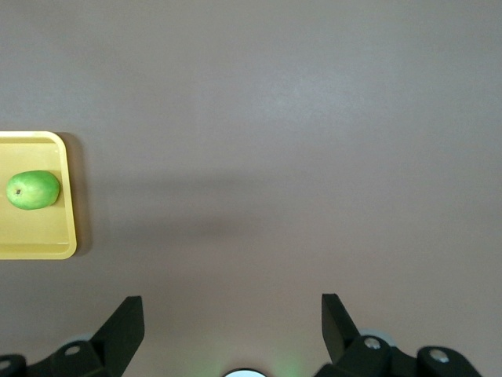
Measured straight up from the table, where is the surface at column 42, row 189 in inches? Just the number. 2.3
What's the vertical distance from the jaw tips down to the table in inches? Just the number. 18.2
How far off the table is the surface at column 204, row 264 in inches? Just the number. 0.0
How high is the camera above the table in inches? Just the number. 24.1
